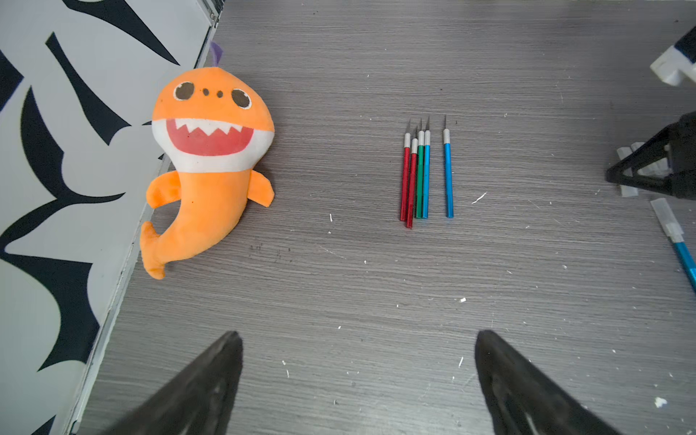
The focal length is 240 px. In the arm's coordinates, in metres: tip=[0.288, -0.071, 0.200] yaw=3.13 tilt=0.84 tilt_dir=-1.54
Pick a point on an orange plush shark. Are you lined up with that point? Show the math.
Orange plush shark: pixel (214, 129)
Where the gripper would land, going straight down: (363, 322)
Offset right in the picture ≈ -0.155 m
Offset up in the picture ≈ 0.183 m
Picture right, in the arm's axes = (cos(yaw), sin(yaw)) = (cos(3.13), sin(3.13)) = (-1.000, 0.012)
Picture up, in the arm's axes = (-sin(yaw), cos(yaw)) = (-0.012, -1.000)
Move = offset right * picture right + offset up * picture up = -0.155 * (-1.000, 0.012) + 0.183 * (-0.012, -1.000) = (0.153, -0.185) m
Target = tip + move = (0.288, -0.071) + (0.153, -0.185) = (0.441, -0.256) m
Length of the move = sqrt(0.153^2 + (-0.185)^2) = 0.240 m
Lined up (within 0.02 m)? 0.240 >= 0.02, so no
